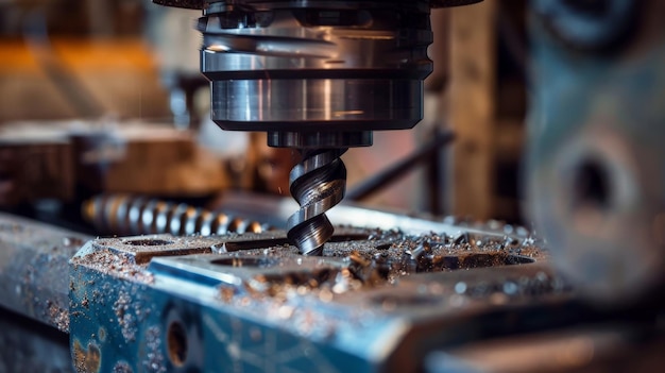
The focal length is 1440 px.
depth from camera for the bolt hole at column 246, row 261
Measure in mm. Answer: About 590 millimeters.
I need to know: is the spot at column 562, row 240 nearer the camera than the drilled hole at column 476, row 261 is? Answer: Yes.
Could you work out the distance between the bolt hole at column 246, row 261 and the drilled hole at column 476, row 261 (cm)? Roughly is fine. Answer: Roughly 10 centimeters.
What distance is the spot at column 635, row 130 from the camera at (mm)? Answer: Roughly 465 millimeters.
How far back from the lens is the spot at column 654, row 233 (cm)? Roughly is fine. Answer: 46 centimeters or so.
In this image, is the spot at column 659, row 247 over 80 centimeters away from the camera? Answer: No.
